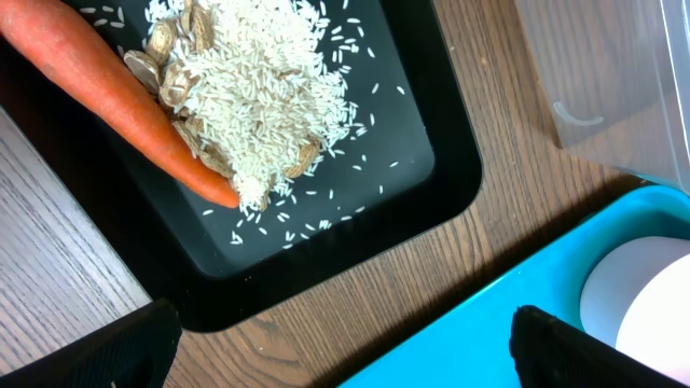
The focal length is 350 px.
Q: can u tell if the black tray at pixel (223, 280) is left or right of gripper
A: left
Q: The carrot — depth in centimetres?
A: 14.5cm
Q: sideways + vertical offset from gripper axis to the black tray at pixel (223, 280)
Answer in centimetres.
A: left by 7.7cm, down by 7.3cm
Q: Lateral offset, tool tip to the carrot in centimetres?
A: left by 12.6cm
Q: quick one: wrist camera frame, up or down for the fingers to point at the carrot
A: up
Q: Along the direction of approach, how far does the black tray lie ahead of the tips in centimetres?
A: 10.3cm
